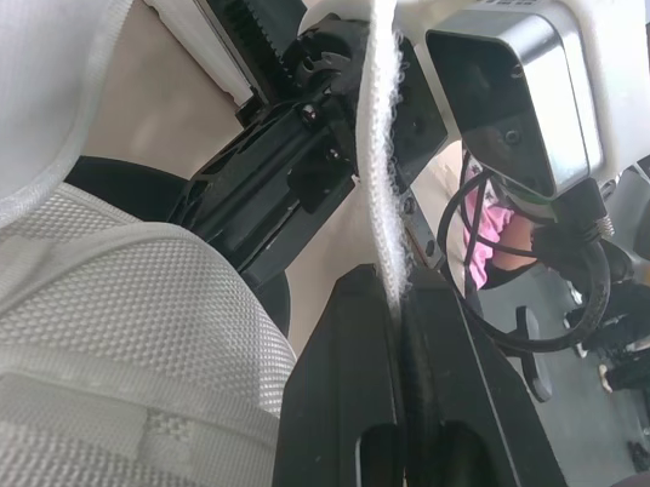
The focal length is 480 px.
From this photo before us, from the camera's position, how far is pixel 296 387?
2.48 inches

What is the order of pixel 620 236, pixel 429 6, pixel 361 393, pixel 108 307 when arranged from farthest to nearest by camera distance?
pixel 620 236 > pixel 429 6 > pixel 108 307 > pixel 361 393

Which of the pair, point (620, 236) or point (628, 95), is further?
point (620, 236)

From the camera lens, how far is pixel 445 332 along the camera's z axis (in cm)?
6.6

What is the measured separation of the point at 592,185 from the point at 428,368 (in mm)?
81

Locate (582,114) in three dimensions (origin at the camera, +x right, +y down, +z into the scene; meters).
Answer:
(0.053, -0.027, 0.097)

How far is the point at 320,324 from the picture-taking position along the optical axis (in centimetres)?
7.3

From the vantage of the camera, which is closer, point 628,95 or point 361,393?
point 361,393

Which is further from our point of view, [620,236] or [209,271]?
[620,236]

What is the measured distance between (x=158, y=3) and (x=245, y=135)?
111 mm

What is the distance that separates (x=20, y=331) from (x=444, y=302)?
0.07 meters

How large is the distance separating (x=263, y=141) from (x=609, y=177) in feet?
0.28

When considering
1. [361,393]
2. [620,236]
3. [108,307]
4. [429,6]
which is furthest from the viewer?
[620,236]

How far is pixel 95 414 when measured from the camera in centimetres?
7.2

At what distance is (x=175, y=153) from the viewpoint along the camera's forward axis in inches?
7.91

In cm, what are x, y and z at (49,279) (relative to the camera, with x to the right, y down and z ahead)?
(-4.7, 0.6, 8.3)

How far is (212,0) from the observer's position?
146 mm

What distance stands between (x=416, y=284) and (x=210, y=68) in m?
0.19

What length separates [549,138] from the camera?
0.10 m

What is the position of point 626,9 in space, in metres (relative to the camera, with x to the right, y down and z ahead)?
(0.057, -0.044, 0.089)

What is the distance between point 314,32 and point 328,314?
0.11m

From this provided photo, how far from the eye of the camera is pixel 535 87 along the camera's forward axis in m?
0.09

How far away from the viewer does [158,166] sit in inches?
7.54
